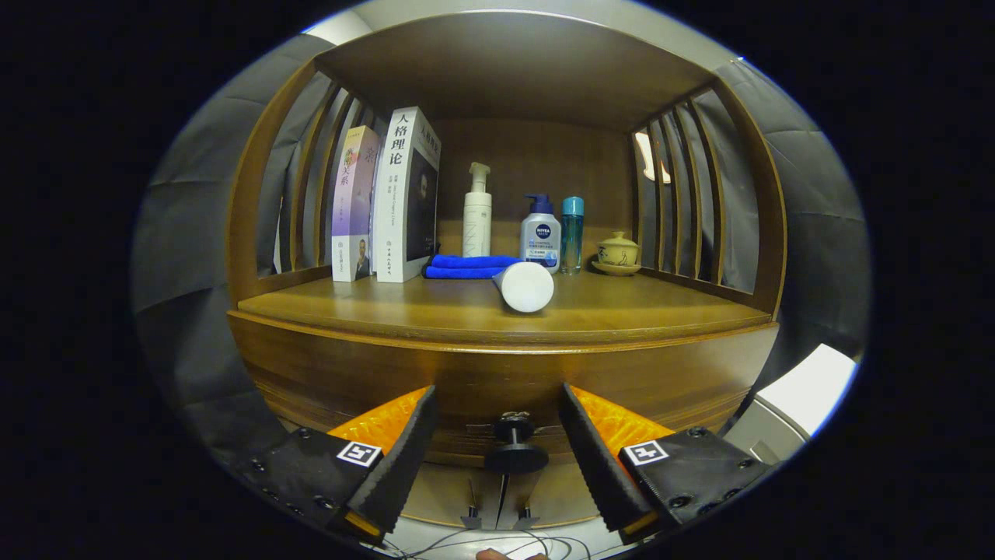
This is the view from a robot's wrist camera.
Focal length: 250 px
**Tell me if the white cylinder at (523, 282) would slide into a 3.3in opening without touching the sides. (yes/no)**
Yes

